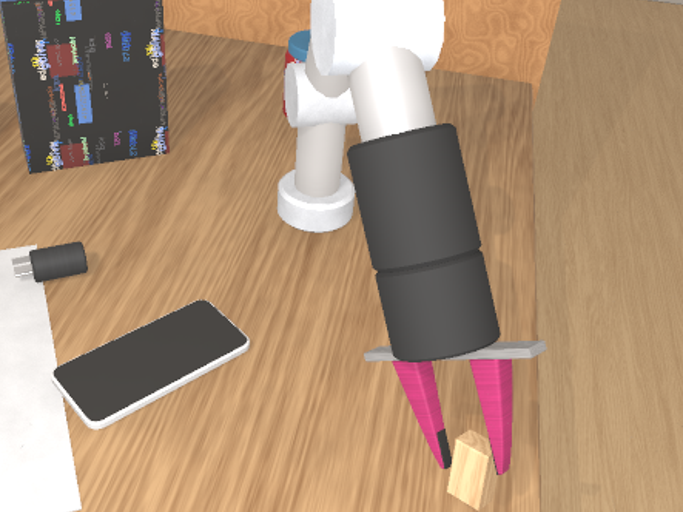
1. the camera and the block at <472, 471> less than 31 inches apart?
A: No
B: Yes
B
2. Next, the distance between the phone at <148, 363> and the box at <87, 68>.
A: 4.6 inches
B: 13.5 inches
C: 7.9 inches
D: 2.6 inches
B
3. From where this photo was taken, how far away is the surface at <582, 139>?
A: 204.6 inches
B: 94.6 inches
B
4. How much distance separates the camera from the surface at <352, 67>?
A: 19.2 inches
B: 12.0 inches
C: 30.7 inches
A
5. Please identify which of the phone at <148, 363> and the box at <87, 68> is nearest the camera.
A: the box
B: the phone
B
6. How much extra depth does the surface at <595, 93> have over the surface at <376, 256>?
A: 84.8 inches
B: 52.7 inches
A
